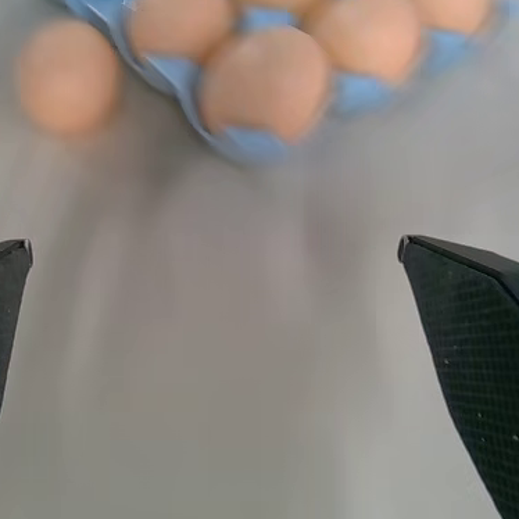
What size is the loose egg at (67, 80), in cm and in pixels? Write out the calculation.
Actual size ≈ 4.3 cm
Endpoints: (54, 133), (82, 23)
Size in pixels = √((82 - 54)² + (133 - 23)²) = 114 px
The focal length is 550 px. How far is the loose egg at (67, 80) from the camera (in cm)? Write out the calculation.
Depth = focal length × actual size / size in pixels = 550 × 4.3 / 114 = 20.7 cm
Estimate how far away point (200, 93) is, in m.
0.197
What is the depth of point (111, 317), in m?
0.171
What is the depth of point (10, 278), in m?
0.093
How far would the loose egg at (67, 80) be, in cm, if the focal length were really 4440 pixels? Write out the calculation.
Depth = focal length × actual size / size in pixels = 4440 × 4.3 / 114 = 167.5 cm
